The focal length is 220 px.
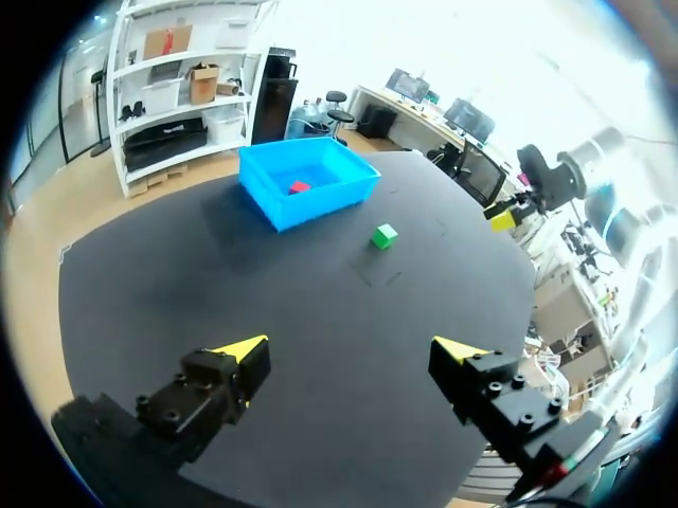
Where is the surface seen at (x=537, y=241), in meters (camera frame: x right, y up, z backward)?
(1.308, 0.119, -1.135)

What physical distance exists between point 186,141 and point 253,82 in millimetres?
675

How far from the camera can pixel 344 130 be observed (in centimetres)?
266.4

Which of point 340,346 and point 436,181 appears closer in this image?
point 340,346

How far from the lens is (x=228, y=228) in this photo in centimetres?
31.0

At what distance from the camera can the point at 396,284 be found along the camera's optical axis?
352 millimetres

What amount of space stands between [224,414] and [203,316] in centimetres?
20.8

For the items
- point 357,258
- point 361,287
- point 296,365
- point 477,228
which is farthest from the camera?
point 477,228

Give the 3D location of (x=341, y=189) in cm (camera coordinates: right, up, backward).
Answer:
(-1.3, 11.7, -36.4)

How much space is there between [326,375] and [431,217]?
445mm

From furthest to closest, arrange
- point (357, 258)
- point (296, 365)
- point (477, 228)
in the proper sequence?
point (477, 228)
point (357, 258)
point (296, 365)

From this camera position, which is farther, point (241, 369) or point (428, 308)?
point (428, 308)

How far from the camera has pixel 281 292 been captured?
10.95 inches

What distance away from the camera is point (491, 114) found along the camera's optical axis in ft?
6.779

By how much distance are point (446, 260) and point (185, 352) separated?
0.474m

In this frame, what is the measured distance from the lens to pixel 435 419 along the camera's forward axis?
0.227 meters

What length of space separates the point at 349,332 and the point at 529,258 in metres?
0.814

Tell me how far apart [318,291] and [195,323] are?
0.168 metres

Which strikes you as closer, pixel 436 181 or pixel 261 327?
pixel 261 327

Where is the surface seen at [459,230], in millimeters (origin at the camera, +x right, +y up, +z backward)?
(295, 77, -544)

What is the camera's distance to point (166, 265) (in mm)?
235

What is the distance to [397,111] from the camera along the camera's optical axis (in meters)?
2.624

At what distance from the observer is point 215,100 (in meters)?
1.037
